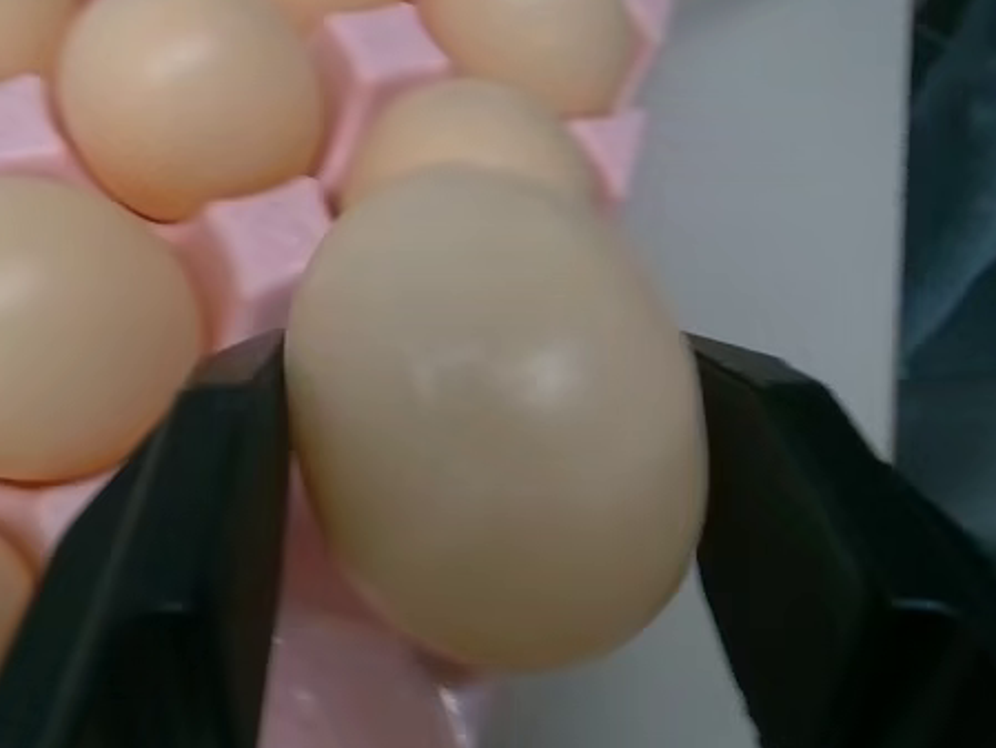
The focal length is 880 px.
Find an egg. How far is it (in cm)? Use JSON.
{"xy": [495, 407], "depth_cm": 7.7}
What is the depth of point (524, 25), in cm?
14.7
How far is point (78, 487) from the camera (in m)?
0.10
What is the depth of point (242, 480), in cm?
7.4
